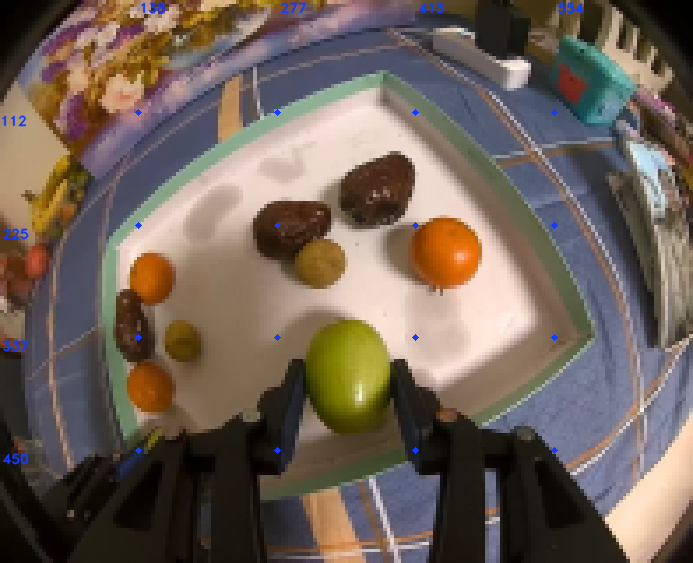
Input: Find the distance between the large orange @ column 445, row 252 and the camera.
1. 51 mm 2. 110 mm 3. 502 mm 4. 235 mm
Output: 2.
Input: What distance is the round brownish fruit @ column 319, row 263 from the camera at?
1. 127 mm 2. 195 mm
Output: 1.
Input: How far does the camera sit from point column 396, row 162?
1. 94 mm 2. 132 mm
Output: 2.
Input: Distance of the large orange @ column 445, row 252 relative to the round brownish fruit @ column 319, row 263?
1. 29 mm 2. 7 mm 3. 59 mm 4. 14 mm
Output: 3.
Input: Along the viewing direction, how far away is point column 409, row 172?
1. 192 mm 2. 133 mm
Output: 2.
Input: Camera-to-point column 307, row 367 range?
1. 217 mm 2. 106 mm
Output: 2.
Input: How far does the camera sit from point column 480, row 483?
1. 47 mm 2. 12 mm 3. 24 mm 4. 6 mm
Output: 1.
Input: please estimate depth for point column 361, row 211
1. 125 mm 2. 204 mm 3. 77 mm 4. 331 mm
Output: 1.
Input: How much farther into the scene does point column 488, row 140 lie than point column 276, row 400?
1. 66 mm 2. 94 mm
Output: 1.
